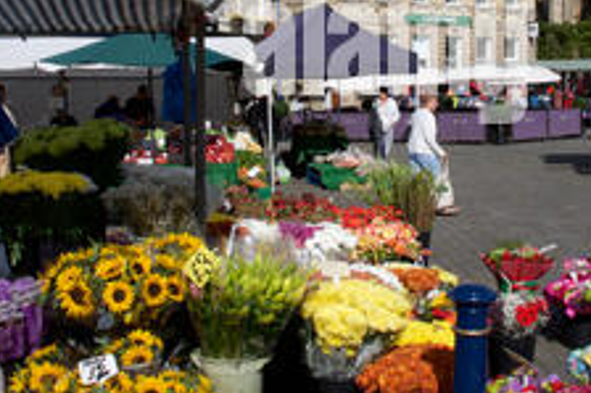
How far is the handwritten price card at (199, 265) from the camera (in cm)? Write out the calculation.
Endpoints: (188, 288), (220, 256)
Real size ≈ 21.9 cm
Apparent size = √((220 − 188)² + (288 − 256)²) = 45 px
Focal length ≈ 830 px
Depth = focal length × real size / apparent size = 830 × 21.9 / 45 = 403.9 cm
